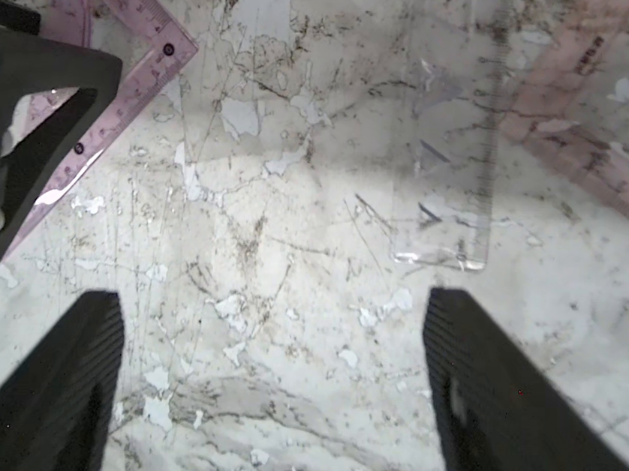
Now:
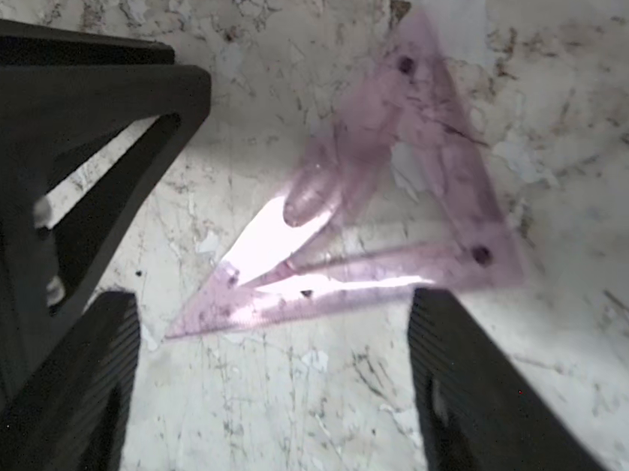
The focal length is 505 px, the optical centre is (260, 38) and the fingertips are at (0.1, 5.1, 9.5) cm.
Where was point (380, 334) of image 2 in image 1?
[207, 244]
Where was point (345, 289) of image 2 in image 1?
[183, 213]
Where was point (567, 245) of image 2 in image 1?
[335, 166]
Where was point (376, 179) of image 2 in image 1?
[210, 126]
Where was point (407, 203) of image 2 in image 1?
[231, 143]
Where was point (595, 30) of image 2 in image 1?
[356, 19]
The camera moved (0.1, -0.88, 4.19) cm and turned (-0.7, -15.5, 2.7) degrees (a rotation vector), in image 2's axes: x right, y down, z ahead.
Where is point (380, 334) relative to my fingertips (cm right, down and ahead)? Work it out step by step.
Same point in image 1: (207, 244)
Lens distortion: small
Corrected for the turn = (207, 244) rotated by (0.7, 15.5, -2.7) degrees = (354, 238)
Disparity in y = 238 - 334 = -96 px
Pixels from centre = 238 - 38 = 200 px
Depth = (focal length * move down - pixels from centre * move ahead) / disparity = (505 * (-0.88) - 200 * 4.19) / (-96) = (-444.4 - 838) / (-96) = -1282.4 / (-96) = 13.4 cm
Right of the camera ~ 3.2 cm
Down from the camera ~ 7.4 cm
From the fingertips = (right, down, depth) - fingertips = (3.2, 7.4, 13.4) - (0.1, 5.1, 9.5) = (3.1, 2.3, 3.9) cm
Is that point where the fingertips would close? no
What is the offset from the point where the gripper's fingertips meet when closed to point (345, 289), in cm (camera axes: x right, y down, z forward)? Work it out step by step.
Same point in image 1: (183, 213)
Lens distortion: small
Corrected for the turn = (183, 213) rotated by (0.7, 15.5, -2.7) degrees = (329, 206)
Disparity in y = 206 - 289 = -83 px
Pixels from centre = 206 - 38 = 168 px
Depth = (focal length * move down - pixels from centre * move ahead) / disparity = (505 * (-0.88) - 168 * 4.19) / (-83) = (-444.4 - 703.92) / (-83) = -1148.32 / (-83) = 13.8 cm
Right of the camera ~ 2.4 cm
Down from the camera ~ 6.5 cm
From the fingertips = (right, down, depth) - fingertips = (2.4, 6.5, 13.8) - (0.1, 5.1, 9.5) = (2.3, 1.4, 4.3) cm
Is that point where the fingertips would close? no
